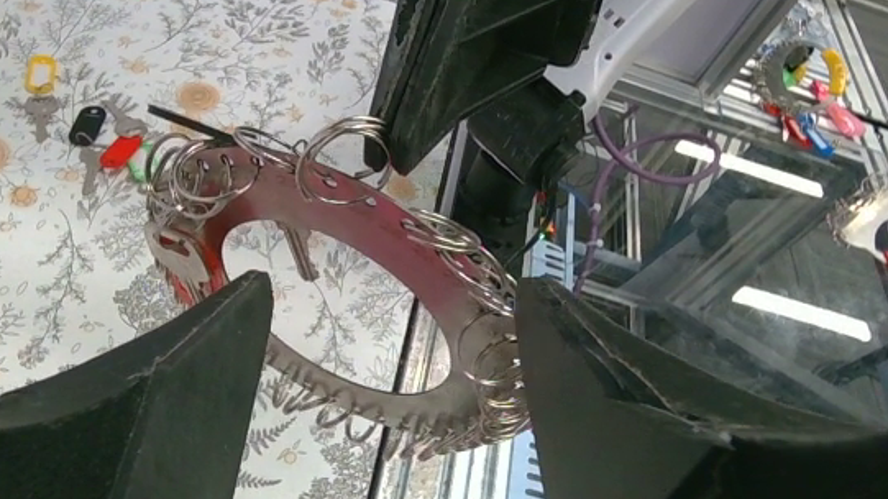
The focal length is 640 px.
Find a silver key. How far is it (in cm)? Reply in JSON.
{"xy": [38, 107], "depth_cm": 54.9}
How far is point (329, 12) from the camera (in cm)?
72.2
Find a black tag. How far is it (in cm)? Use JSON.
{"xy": [86, 128], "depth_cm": 54.0}
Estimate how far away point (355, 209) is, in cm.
16.2
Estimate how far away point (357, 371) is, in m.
0.47
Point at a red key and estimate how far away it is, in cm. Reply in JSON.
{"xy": [115, 156], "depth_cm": 52.9}
